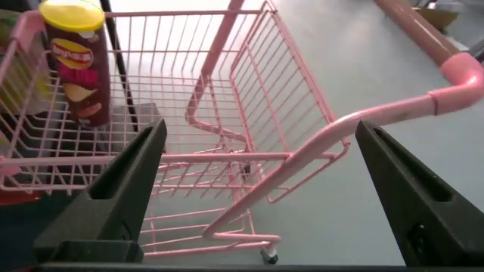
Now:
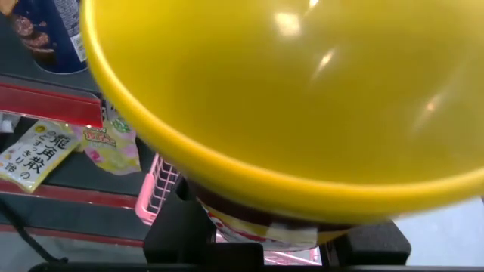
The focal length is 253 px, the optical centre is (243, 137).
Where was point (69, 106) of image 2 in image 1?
out of view
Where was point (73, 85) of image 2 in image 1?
out of view
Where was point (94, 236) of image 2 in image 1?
out of view
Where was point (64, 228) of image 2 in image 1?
out of view
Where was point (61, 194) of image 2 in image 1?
out of view
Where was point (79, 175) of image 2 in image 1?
out of view
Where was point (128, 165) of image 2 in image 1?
out of view
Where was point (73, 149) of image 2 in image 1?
out of view
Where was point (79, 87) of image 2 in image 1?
out of view
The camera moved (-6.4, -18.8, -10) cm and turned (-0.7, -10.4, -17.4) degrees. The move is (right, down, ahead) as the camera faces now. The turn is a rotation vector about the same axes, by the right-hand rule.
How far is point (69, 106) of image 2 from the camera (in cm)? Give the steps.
In image 1: out of view, so can't triangulate
Estimated depth ~ 29.0 cm
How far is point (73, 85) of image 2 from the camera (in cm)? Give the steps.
In image 1: out of view, so can't triangulate
Estimated depth ~ 28.3 cm
